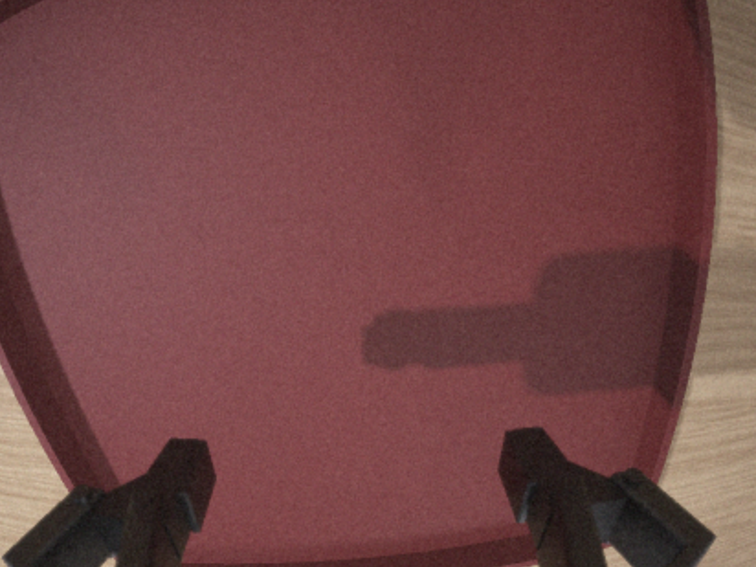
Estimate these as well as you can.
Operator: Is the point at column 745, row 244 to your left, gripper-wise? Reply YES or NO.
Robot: NO
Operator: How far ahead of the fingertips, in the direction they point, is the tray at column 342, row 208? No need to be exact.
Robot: 51 millimeters
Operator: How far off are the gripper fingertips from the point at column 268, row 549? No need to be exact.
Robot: 123 millimeters
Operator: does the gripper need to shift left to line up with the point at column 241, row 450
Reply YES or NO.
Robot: YES
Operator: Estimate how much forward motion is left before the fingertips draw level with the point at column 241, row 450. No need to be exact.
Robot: 51 millimeters
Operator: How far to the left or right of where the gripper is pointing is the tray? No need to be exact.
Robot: left: 4 millimeters
